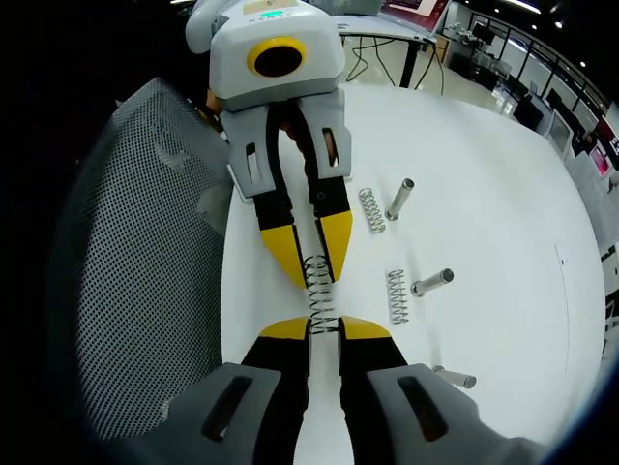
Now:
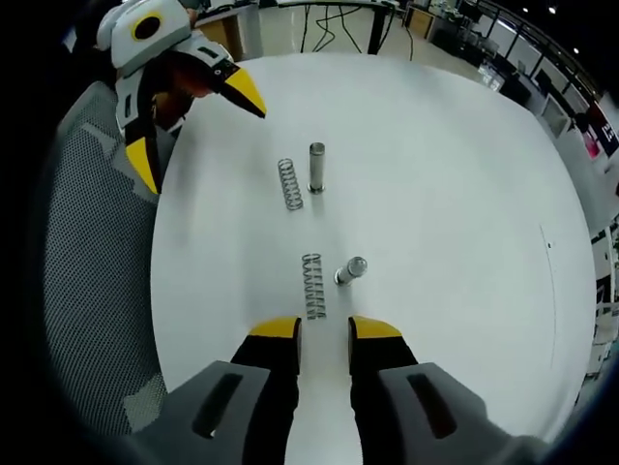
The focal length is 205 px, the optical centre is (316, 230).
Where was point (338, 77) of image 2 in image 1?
[387, 112]
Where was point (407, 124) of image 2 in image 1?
[449, 160]
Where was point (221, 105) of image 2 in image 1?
hidden
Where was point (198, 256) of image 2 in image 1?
hidden
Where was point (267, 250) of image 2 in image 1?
[357, 267]
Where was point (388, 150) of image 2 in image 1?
[439, 184]
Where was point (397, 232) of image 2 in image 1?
[453, 251]
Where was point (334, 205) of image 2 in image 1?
[407, 230]
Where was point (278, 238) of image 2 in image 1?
[365, 257]
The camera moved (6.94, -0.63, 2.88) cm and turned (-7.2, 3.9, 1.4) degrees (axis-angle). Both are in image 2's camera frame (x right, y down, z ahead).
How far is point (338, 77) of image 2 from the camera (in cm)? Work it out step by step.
In image 1: (387, 112)
Lens distortion: too large to triangulate
Depth ≈ 27.9 cm
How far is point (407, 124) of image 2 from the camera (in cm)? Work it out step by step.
In image 1: (449, 160)
Lens distortion: too large to triangulate
Depth ≈ 23.8 cm
